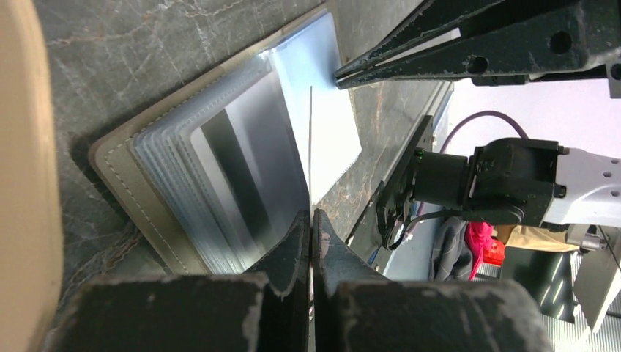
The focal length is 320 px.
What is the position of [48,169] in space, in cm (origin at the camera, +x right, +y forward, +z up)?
(-7.0, 8.2, 0.2)

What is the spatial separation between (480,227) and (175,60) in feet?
2.489

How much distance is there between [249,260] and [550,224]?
320 millimetres

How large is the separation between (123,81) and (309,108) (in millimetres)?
91

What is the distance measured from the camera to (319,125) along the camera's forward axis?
17.9 centimetres

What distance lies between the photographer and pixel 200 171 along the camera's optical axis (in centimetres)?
10.6

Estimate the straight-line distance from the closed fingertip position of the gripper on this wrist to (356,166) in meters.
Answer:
0.120

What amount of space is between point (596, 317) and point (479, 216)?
800 mm

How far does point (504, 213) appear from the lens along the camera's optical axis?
12.22 inches

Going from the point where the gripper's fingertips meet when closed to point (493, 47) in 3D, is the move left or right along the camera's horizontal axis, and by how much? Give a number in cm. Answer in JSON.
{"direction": "right", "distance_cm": 7.4}

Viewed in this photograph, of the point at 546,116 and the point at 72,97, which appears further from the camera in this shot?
the point at 546,116

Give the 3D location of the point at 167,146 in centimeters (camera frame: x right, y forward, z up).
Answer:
(-4.6, 9.7, 0.9)

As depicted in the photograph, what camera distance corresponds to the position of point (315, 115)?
0.174 metres

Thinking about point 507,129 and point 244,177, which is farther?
point 507,129

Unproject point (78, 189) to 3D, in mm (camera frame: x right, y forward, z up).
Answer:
(-68, 90, -4)

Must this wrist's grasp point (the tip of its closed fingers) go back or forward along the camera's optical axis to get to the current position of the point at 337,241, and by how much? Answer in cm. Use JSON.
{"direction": "back", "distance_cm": 4.6}

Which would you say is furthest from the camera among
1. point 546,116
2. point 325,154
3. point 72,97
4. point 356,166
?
point 546,116

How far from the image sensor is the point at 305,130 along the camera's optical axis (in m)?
0.166

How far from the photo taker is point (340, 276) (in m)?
0.075

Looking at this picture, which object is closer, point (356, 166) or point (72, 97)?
point (72, 97)

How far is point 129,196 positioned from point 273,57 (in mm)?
82

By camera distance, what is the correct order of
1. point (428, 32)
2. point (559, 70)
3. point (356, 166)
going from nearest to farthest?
1. point (559, 70)
2. point (428, 32)
3. point (356, 166)

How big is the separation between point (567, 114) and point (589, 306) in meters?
0.624

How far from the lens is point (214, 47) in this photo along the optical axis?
0.122 m

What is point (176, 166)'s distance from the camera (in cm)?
10.2

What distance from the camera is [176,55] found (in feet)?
0.357

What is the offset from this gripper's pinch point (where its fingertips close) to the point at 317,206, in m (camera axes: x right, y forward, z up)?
(0.003, 0.064, -0.001)
